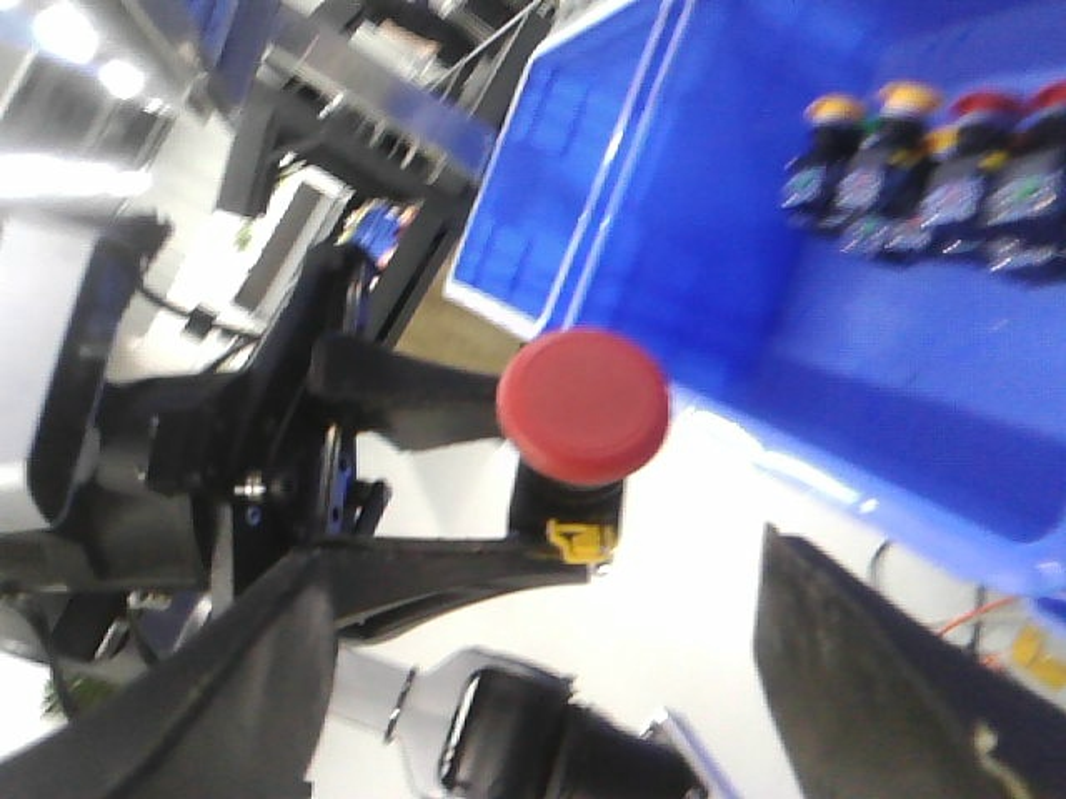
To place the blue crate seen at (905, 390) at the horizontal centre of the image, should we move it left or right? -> Left.
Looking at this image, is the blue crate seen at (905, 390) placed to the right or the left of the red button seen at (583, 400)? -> Right.
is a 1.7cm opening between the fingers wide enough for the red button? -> No.
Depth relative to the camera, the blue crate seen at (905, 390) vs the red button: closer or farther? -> Farther.
